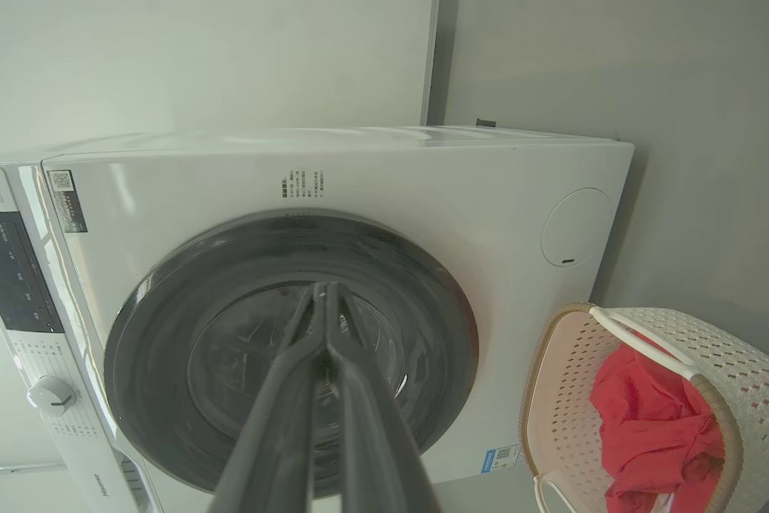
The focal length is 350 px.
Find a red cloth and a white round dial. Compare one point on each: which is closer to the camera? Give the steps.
Red cloth: at (663, 453), depth: about 37.9 cm
White round dial: at (53, 396), depth: about 49.2 cm
Comparison: 37.9 < 49.2
Answer: red cloth
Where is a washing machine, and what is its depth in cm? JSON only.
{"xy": [151, 241], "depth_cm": 39.0}
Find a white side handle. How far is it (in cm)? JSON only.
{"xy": [631, 340], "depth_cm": 31.3}
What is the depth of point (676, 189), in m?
0.422
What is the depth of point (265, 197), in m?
0.394
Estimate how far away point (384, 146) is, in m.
0.421
